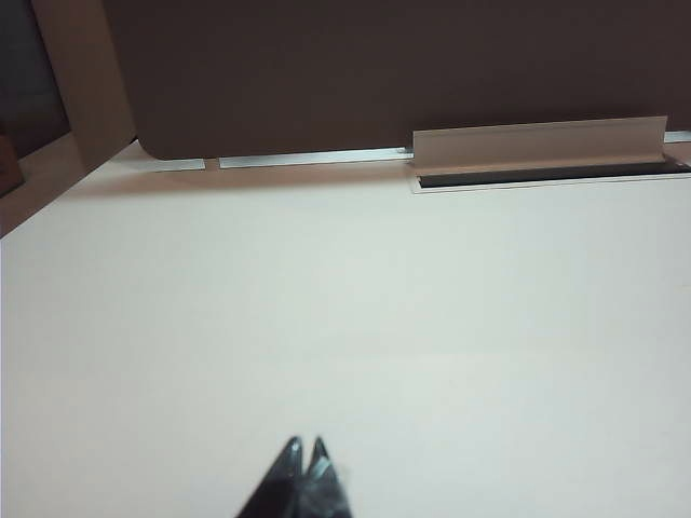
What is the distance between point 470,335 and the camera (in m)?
0.380

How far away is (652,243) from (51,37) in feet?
7.874

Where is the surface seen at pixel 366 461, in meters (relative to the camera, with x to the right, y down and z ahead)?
(0.007, 0.115, 0.282)

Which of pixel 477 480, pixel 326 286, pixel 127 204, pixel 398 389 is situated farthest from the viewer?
pixel 127 204

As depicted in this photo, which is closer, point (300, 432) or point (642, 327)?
point (300, 432)

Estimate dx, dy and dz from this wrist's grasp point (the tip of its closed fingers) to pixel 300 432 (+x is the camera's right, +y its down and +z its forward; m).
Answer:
(-0.024, 0.069, 0.209)

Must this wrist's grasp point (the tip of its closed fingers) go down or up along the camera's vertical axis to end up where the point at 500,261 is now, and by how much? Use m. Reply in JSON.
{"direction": "up", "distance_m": 0.037}

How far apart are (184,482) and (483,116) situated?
660 millimetres

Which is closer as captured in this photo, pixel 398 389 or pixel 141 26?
pixel 398 389

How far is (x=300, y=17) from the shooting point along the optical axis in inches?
27.12

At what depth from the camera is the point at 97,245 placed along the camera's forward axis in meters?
0.569

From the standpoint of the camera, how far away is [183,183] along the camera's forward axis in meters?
0.753

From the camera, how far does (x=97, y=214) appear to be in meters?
0.660

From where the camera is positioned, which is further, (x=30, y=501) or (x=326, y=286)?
(x=326, y=286)

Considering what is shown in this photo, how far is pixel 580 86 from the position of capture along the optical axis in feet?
2.400

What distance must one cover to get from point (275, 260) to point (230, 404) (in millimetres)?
204

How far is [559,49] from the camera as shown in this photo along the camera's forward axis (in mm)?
704

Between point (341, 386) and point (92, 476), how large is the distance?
0.515 ft

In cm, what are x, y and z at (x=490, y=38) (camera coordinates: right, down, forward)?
(19.2, -31.4, 69.7)

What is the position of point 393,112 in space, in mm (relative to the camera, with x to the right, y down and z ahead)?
(60, -227, 755)

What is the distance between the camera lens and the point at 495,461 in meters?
0.277

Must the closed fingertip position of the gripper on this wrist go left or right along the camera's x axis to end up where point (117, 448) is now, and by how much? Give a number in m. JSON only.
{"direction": "left", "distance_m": 0.136}

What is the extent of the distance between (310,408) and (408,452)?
7.2 centimetres

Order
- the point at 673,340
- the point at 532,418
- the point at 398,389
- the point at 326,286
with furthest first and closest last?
the point at 326,286, the point at 673,340, the point at 398,389, the point at 532,418

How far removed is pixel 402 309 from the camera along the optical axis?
418mm

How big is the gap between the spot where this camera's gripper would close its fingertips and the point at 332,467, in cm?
20.2

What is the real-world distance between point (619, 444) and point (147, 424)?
0.944 ft
